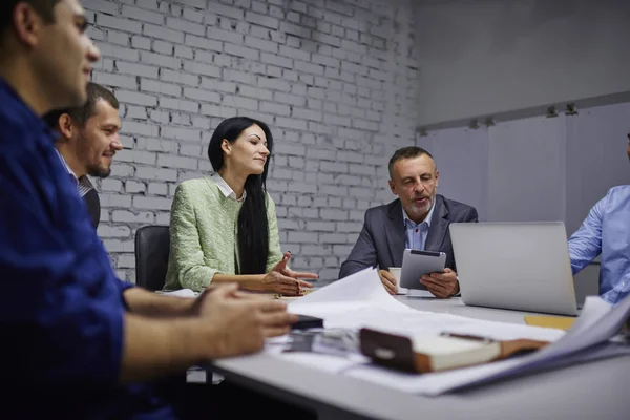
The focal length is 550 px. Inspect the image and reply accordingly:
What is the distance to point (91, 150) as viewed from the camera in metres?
2.04

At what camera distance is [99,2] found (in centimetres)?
329

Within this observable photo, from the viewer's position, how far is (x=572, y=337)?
0.77m

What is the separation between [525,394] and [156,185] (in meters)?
3.13

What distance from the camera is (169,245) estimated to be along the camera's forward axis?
2.38 m

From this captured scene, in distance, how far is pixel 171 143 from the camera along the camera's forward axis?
3.58 metres

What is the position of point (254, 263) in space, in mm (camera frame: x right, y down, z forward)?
(-279, 245, 2543)

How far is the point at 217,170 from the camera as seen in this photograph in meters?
2.69

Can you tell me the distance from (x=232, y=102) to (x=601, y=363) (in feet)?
10.9

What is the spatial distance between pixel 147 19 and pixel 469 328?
3.09 meters

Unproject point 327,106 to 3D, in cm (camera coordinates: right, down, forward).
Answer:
(10, -82, 438)

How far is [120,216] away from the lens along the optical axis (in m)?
3.36

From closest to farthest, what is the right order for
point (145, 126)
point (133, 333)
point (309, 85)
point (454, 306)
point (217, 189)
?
1. point (133, 333)
2. point (454, 306)
3. point (217, 189)
4. point (145, 126)
5. point (309, 85)

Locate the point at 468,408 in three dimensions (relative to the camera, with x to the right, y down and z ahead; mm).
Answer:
(170, 220, 610)

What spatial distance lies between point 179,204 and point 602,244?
5.77 feet

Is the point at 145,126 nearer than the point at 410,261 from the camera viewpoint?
No

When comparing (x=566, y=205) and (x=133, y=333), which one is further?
(x=566, y=205)

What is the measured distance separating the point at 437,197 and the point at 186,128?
177cm

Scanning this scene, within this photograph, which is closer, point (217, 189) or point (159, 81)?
point (217, 189)

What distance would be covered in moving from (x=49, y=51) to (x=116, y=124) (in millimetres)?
1398

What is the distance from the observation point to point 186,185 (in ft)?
7.98

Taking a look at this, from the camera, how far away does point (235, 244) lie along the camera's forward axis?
2.53 metres

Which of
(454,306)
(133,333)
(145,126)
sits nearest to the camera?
(133,333)
